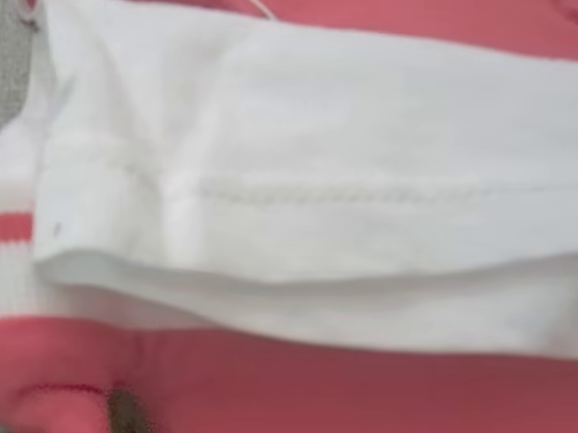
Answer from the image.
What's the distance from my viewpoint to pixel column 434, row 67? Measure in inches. Approx. 5.2 in.
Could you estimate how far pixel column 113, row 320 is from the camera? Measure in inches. Approx. 3.5 in.
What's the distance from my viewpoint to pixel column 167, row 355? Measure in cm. Approx. 9.6 cm.
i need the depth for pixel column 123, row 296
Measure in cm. Approx. 8.8 cm.
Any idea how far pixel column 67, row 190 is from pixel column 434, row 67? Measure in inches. Approx. 2.7 in.
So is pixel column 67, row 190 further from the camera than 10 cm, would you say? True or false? False.
